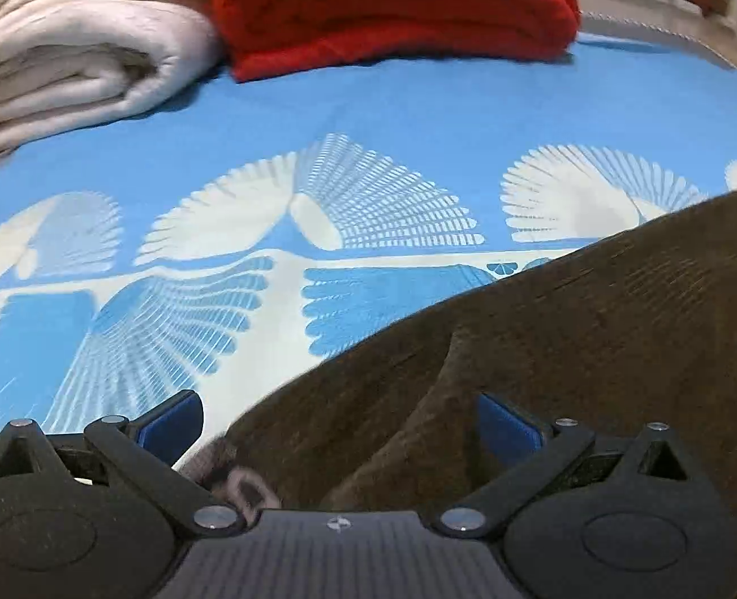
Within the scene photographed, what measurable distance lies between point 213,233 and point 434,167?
194 millimetres

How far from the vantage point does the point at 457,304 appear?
22.6 cm

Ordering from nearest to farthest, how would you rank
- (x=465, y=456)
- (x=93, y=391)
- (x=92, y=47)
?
(x=465, y=456) < (x=93, y=391) < (x=92, y=47)

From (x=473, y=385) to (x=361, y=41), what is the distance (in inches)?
20.93

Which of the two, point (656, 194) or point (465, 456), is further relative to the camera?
point (656, 194)

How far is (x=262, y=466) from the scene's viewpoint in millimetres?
162

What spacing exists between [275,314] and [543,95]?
454mm

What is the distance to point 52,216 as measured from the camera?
0.359m

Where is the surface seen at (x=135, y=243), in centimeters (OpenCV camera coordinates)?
(-19.2, -4.6, 31.0)

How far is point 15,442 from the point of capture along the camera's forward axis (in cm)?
6.7

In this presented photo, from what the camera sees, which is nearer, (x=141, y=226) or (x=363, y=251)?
(x=363, y=251)

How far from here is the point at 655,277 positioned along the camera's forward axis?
0.781 feet

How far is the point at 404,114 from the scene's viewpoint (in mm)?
429

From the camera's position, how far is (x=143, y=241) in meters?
0.310

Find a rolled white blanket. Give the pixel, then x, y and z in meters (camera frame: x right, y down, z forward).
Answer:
(65,39), at (-0.435, -0.381, 0.406)

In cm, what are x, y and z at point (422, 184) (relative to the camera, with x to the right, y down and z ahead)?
(4.5, -9.4, 33.6)

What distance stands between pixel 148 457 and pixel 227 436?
0.102 m

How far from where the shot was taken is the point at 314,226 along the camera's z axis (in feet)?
0.995
